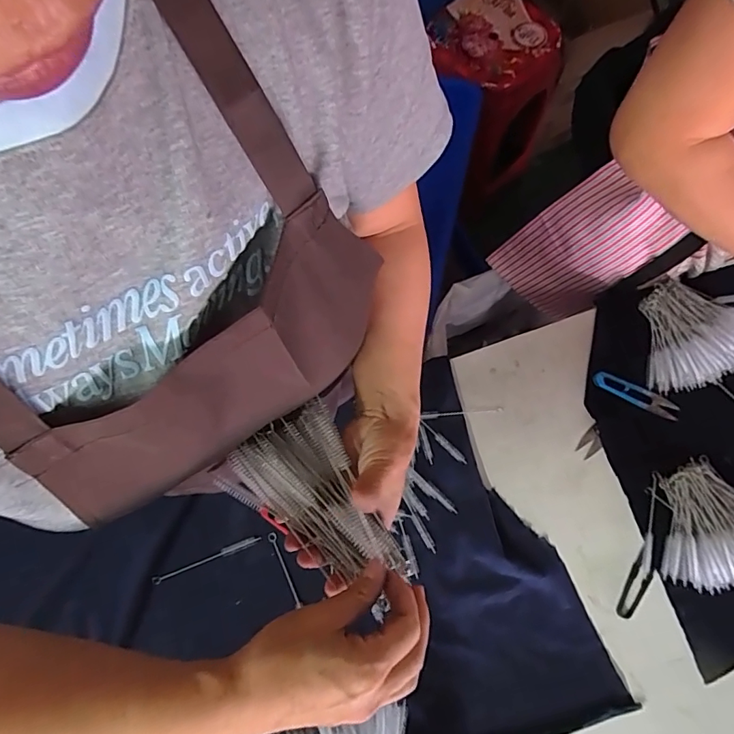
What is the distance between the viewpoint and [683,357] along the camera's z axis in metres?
0.632

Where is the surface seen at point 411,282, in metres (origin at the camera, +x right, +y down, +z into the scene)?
(0.038, -0.072, 0.401)

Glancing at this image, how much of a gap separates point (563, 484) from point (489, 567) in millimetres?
150

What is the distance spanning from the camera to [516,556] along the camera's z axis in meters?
0.599

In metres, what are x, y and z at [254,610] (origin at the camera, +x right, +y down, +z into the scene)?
(-0.143, 0.308, 0.596)

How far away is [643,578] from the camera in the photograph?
596mm

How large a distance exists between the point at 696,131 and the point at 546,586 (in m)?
0.517

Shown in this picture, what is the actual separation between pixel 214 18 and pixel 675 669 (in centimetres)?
76.7

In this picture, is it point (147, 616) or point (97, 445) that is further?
point (147, 616)

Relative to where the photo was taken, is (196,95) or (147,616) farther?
(147,616)

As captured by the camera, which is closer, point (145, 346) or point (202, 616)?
point (145, 346)

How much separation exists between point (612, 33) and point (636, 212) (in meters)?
0.921

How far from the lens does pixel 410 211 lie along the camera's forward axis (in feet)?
1.301

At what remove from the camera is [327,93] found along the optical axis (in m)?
0.217

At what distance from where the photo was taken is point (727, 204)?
0.409m

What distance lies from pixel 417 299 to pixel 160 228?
0.242 meters

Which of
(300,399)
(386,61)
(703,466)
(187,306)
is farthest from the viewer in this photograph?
(703,466)

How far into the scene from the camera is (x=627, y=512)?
2.036 ft

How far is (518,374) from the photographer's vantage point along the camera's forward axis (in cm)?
67.8

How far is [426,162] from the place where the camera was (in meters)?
0.344

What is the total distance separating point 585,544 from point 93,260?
63.8cm

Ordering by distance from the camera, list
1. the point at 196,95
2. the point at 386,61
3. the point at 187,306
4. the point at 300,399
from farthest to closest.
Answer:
1. the point at 300,399
2. the point at 386,61
3. the point at 187,306
4. the point at 196,95

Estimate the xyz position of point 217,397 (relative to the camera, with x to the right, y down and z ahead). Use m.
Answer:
(-0.080, 0.016, 0.252)
